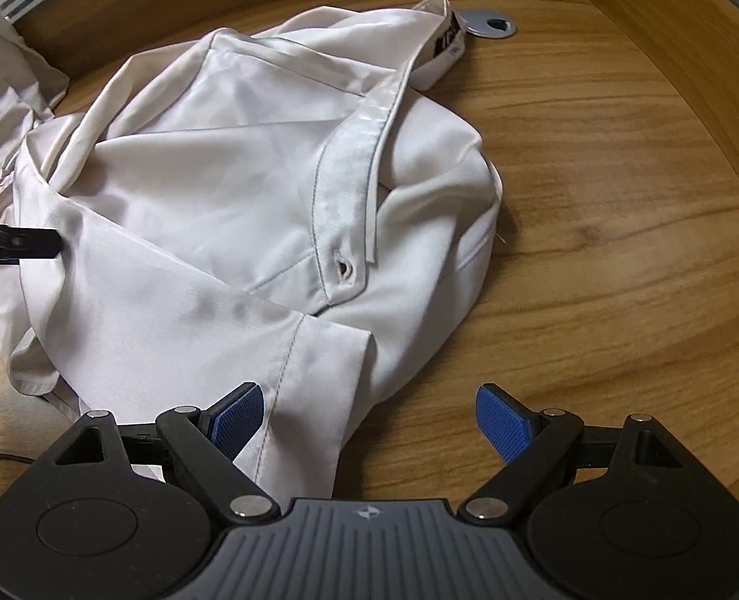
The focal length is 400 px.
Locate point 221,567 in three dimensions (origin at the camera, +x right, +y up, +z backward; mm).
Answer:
(-20, -36, -42)

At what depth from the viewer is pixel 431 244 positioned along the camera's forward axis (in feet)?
0.584

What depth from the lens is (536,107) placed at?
239 millimetres

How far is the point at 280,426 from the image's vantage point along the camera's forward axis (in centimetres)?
14.0

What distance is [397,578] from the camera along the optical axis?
0.042 metres

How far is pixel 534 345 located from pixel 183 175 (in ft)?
0.639

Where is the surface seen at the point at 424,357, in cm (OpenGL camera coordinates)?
(2.5, -2.6, -18.1)

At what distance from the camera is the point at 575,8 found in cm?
29.1

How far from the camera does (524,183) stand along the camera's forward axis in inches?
8.52

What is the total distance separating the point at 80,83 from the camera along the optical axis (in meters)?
0.348

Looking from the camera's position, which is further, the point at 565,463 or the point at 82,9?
the point at 82,9

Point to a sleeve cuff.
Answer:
(306,395)

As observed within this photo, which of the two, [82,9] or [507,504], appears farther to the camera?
[82,9]

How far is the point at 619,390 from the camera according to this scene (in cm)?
16.7

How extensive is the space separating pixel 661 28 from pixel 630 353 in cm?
30.3

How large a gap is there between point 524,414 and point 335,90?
213 millimetres

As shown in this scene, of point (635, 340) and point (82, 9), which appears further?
point (82, 9)

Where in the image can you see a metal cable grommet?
(489, 25)

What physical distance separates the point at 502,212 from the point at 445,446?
12.7cm
